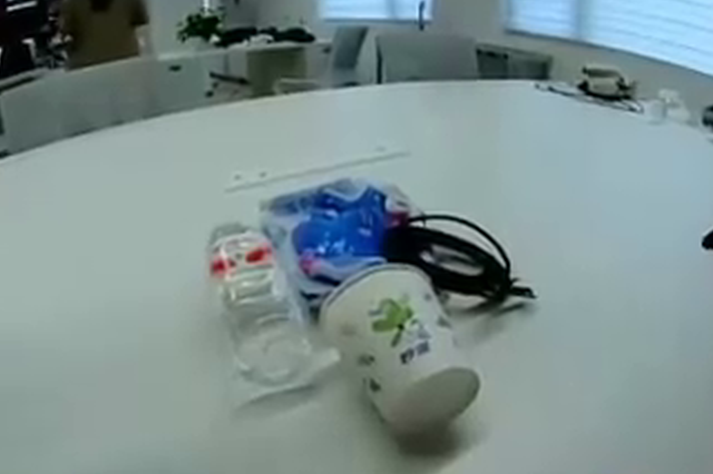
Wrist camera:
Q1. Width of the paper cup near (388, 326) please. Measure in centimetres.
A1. It's about 5.6cm across.

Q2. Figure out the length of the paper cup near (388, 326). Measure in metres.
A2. That's around 0.096m.

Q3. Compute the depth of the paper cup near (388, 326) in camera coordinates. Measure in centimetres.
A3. I'd say 24.5cm.

